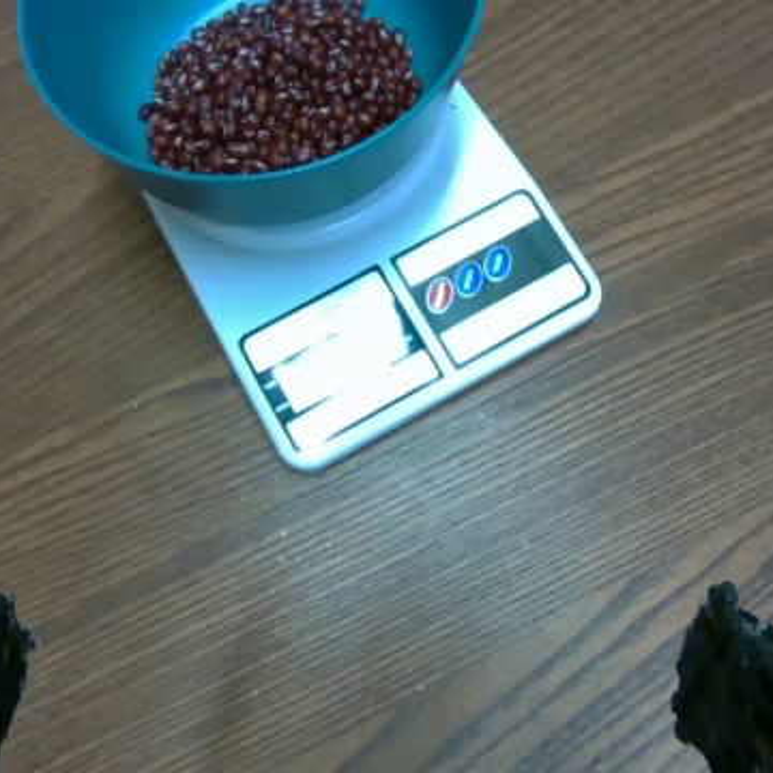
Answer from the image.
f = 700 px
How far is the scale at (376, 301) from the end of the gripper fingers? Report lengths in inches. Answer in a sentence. Distance from the claw tips to the scale at (376, 301) is estimated at 8.3 inches.
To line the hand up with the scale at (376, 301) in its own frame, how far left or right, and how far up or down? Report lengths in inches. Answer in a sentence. In gripper coordinates, pointing the fingers straight at the scale at (376, 301) calls for a shift of 0.2 inches right and 1.0 inches down.
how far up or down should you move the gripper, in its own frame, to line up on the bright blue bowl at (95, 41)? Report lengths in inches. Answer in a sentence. In the gripper's own frame, the vertical correction needed to align with the bright blue bowl at (95, 41) is 2.9 inches up.
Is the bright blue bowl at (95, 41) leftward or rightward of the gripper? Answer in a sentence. Relative to the gripper, the bright blue bowl at (95, 41) is on the left.
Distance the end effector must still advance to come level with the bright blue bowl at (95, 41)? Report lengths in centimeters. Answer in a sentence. The approach-axis offset between the TCP and the bright blue bowl at (95, 41) is 24.1 centimeters.
